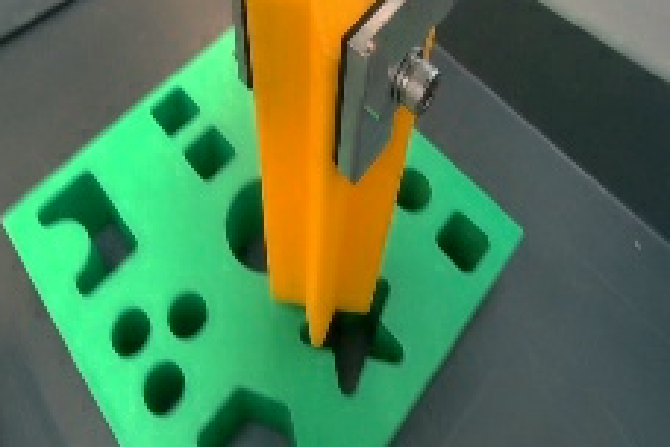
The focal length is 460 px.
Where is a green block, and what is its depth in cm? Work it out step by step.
Position in the image: (151, 319)
Edge pixels: (46, 180), (403, 419)
Apparent size = sqrt((403 - 46)^2 + (419 - 180)^2) = 430 px
Real size ≈ 24.2 cm
Distance from the camera = focal length * real size / apparent size = 460 * 24.2 / 430 = 25.9 cm
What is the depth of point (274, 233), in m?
0.19
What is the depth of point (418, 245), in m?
0.28
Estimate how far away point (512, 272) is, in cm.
32.3
